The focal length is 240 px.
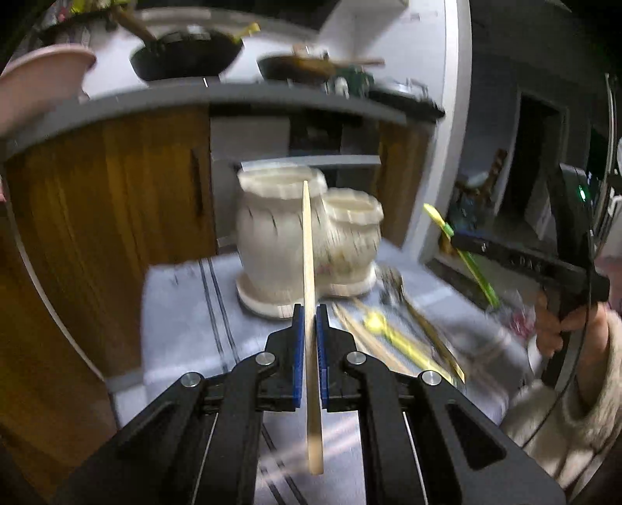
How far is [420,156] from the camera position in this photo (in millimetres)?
987

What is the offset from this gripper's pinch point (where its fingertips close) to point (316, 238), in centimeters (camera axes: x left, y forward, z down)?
(-0.8, 9.0, -5.0)

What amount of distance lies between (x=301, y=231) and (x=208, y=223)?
375 mm

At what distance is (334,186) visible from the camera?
2.362 ft

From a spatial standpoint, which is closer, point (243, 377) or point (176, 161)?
point (243, 377)

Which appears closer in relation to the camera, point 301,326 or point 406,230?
point 301,326

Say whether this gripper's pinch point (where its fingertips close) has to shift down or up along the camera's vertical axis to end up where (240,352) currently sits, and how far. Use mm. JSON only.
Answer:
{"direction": "down", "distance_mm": 64}

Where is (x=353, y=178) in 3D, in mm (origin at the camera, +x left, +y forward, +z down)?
(-149, 757, -254)

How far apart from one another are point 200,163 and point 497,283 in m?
1.84

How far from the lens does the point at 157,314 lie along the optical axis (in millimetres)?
246

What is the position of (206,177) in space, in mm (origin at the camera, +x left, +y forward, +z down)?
(212, 452, -163)

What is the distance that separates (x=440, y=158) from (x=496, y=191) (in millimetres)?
2655

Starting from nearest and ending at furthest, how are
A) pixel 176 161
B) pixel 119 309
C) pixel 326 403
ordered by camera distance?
pixel 326 403 → pixel 176 161 → pixel 119 309

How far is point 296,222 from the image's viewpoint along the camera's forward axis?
0.663 ft

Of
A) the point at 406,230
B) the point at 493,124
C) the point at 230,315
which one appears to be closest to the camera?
the point at 230,315

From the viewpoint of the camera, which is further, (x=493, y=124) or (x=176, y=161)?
(x=493, y=124)

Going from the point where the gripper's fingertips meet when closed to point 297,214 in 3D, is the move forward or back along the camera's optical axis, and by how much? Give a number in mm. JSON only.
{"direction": "forward", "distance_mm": 71}

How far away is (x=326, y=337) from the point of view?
9.2cm

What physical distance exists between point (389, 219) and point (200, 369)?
1.01m

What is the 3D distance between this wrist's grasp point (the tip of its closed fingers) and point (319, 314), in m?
0.02

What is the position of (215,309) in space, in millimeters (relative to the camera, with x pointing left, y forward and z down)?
(111, 265, 64)

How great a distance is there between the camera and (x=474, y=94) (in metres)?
2.20

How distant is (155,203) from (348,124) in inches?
22.26

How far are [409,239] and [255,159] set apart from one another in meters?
1.03

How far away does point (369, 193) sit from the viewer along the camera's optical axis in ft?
2.79

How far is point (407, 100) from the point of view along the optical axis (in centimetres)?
70.4

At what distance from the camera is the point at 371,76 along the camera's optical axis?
1008mm
